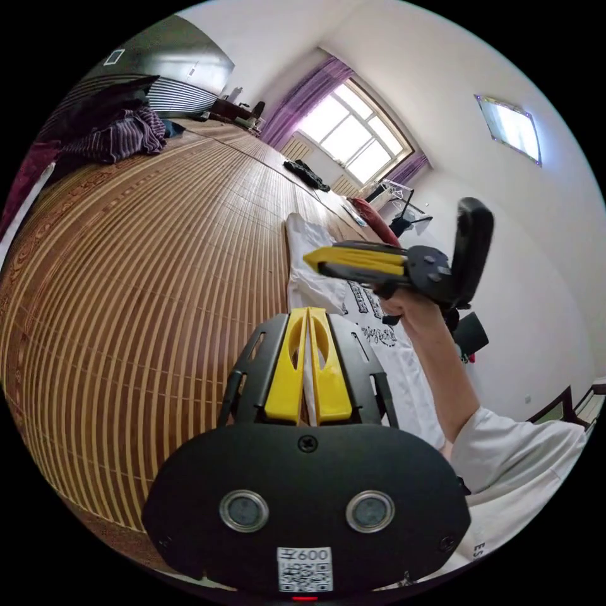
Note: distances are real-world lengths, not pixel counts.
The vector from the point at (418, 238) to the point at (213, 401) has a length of 244 inches.
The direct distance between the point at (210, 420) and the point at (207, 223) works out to 19 inches.
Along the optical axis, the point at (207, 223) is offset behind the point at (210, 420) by 8 inches.
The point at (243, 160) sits 34 inches from the camera.
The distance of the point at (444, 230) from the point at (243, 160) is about 222 inches.
